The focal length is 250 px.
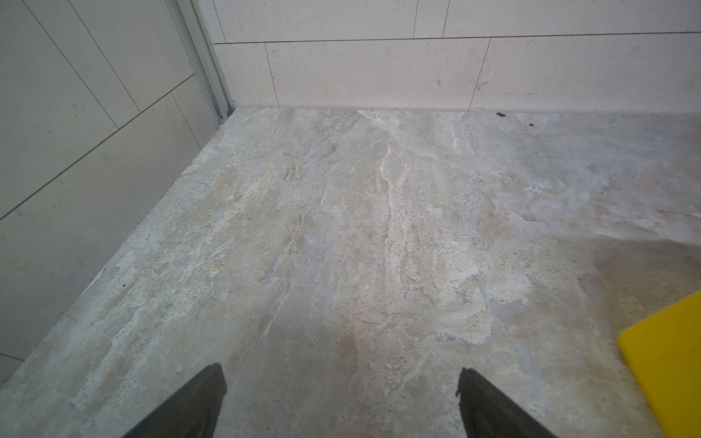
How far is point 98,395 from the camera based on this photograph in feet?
0.480

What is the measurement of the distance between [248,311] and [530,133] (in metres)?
0.354

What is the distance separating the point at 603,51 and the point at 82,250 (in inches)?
24.71

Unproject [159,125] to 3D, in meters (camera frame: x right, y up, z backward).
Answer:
(-0.249, 0.113, -0.324)

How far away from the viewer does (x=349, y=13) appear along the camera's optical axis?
0.332m

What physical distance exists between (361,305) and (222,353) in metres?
0.096

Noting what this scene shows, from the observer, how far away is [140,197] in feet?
0.987

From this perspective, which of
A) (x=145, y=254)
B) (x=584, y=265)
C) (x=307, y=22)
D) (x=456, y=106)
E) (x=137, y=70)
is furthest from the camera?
(x=456, y=106)

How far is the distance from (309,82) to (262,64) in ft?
0.238

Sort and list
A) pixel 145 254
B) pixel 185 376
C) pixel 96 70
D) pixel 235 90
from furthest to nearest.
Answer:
pixel 235 90 > pixel 96 70 > pixel 145 254 > pixel 185 376

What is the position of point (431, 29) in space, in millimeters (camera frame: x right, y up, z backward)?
(104, 227, -332)

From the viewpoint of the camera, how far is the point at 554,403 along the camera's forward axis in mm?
138

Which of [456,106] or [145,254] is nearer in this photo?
[145,254]

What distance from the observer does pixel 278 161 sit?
29.3cm

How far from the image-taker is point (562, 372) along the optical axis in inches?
5.80

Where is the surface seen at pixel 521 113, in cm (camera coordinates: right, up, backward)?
(22.2, 12.8, -33.7)

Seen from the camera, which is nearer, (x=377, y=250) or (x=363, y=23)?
(x=377, y=250)

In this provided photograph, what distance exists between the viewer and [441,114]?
0.345 m

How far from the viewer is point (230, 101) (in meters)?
0.421

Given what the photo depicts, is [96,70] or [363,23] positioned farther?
[363,23]

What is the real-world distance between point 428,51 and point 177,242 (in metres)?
0.369

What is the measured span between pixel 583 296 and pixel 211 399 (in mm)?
229

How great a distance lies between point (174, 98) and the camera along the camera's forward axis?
1.131 ft
